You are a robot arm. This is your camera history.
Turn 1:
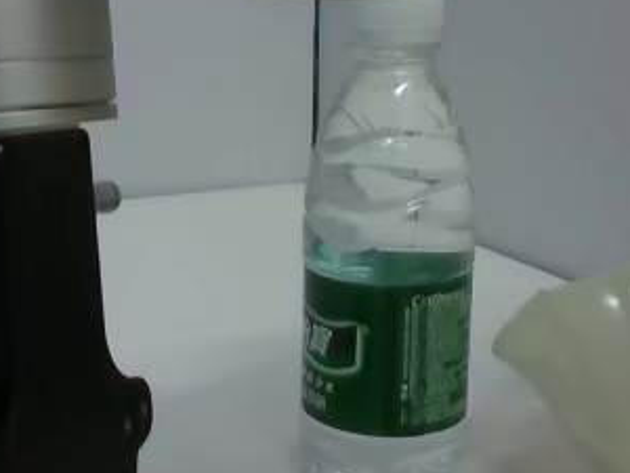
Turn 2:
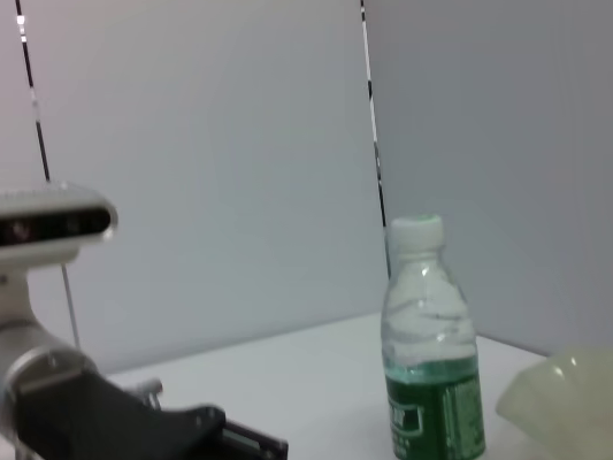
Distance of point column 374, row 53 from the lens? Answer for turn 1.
~0.421 m
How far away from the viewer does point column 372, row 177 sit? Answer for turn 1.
~0.419 m
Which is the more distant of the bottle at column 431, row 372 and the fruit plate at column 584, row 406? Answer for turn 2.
the fruit plate
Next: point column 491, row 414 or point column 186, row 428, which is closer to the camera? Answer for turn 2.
point column 186, row 428
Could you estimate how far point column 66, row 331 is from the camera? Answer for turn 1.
~0.283 m
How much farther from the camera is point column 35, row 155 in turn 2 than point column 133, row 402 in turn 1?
0.468 m
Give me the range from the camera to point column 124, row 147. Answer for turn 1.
~0.879 m
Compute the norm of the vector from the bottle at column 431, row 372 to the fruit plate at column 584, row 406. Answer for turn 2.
~0.150 m
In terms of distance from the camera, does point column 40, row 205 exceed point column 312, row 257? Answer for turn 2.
no
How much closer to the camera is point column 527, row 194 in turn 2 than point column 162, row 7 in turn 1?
0.196 m
